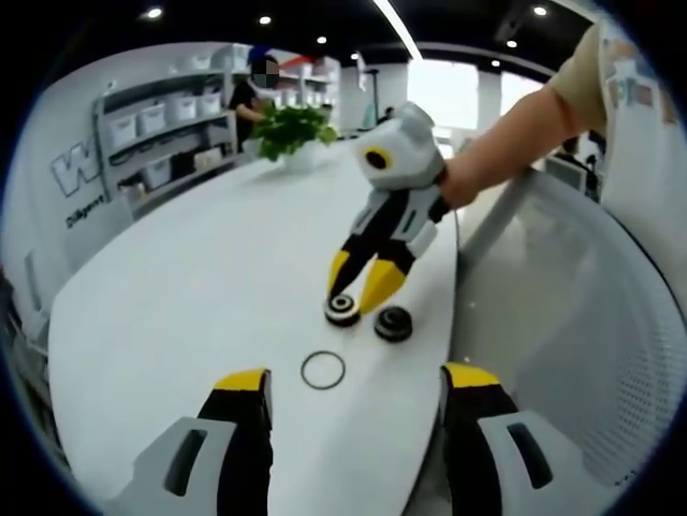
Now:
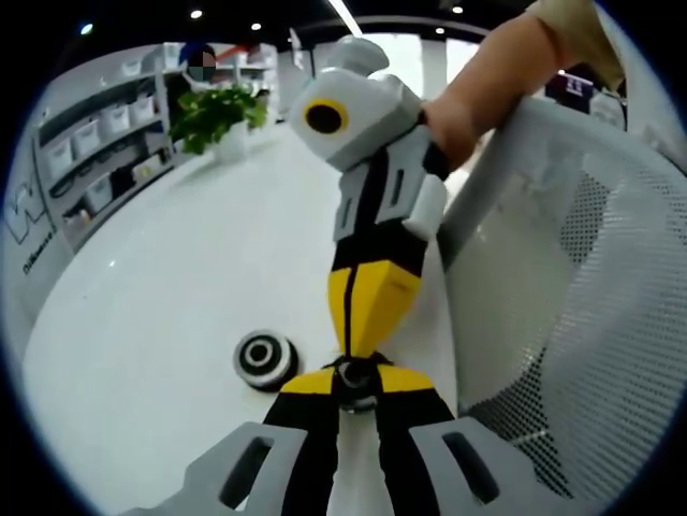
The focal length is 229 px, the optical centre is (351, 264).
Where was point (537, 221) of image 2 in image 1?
[518, 254]
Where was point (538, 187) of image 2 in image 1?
[523, 232]
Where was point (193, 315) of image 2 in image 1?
[284, 281]
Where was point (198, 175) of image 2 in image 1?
[265, 178]
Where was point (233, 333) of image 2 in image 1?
[316, 294]
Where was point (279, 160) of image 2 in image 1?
[344, 181]
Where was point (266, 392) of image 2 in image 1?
[336, 328]
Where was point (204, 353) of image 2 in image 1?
[293, 303]
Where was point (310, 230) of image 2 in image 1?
hidden
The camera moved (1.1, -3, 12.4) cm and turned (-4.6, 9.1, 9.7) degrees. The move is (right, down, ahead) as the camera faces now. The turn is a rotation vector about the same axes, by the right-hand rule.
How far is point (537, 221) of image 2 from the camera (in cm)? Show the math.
Same point in image 1: (518, 254)
Lens distortion: too large to triangulate
Estimated depth: about 15.0 cm
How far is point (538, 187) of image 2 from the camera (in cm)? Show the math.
Same point in image 1: (523, 232)
Lens distortion: too large to triangulate
Estimated depth: about 14.6 cm
